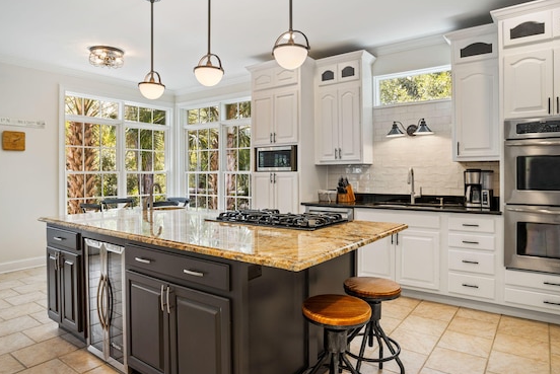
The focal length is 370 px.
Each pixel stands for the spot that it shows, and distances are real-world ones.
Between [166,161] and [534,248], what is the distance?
5.75m

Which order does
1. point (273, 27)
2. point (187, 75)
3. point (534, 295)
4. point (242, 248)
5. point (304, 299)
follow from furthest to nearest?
1. point (187, 75)
2. point (273, 27)
3. point (534, 295)
4. point (304, 299)
5. point (242, 248)

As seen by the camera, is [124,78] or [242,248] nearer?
[242,248]

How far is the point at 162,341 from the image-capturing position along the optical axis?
2.09 meters

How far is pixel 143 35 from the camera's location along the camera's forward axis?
164 inches

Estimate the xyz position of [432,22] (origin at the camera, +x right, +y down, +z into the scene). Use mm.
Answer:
(1561, -1682, 3807)

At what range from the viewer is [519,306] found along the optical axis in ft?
10.9

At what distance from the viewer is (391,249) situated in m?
3.92

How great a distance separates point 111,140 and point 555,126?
5.86 metres

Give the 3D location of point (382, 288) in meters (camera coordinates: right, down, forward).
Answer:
(0.60, 0.59, 2.19)

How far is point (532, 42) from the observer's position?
319cm

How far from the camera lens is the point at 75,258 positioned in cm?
273

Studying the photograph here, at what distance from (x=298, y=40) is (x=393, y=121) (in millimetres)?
1466

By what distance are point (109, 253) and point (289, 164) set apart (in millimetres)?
2554

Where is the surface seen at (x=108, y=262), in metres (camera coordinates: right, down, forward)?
(-1.13, 0.49, 2.46)

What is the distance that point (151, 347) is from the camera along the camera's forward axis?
85.3 inches

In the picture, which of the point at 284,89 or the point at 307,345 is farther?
the point at 284,89

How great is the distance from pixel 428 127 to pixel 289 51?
253 cm

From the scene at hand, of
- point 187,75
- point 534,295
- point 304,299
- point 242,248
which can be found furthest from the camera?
point 187,75

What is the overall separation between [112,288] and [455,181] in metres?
3.50

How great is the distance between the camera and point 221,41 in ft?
14.3

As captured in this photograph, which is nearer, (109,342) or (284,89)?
(109,342)

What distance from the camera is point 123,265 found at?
233 centimetres
